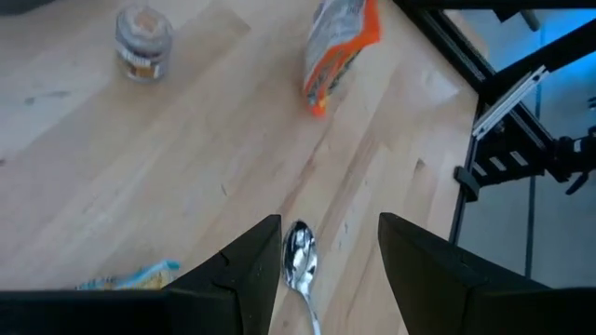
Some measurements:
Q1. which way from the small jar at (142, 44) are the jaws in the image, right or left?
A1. right

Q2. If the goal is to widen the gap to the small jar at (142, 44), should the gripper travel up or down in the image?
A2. down

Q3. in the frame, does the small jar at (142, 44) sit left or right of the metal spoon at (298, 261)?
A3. left

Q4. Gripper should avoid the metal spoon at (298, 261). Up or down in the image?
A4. up

